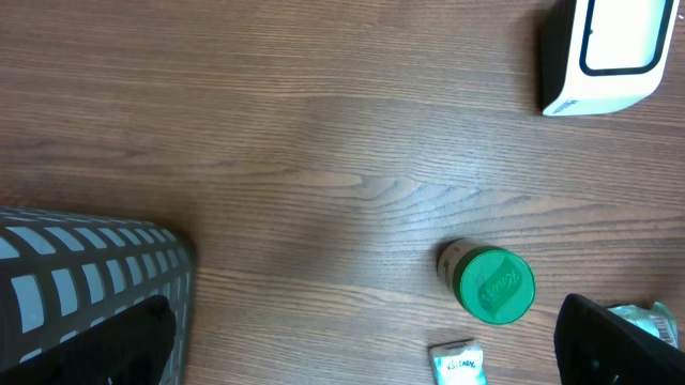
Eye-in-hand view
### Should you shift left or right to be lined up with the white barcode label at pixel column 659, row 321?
right

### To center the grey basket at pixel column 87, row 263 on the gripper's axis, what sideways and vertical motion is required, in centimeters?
left by 14.9 and down by 5.3

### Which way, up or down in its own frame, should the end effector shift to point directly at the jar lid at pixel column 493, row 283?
down

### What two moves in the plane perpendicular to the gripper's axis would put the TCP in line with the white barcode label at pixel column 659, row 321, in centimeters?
right by 32.3 and down by 20.0

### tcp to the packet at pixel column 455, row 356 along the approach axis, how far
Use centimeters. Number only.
17.3

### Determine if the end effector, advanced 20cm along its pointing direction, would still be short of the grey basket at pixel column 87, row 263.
No.

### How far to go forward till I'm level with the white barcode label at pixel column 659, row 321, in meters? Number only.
0.189

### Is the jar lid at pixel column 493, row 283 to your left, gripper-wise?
No.

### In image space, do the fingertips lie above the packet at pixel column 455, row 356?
Yes.

